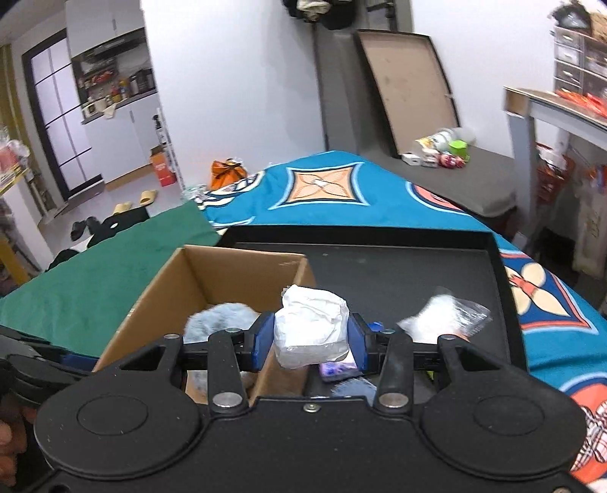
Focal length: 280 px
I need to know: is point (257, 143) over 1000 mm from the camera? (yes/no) yes
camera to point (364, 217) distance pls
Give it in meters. 0.481
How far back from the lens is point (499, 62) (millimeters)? 576
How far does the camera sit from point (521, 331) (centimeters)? 22.6
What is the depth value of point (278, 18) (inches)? 45.9
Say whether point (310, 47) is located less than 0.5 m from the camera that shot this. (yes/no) no
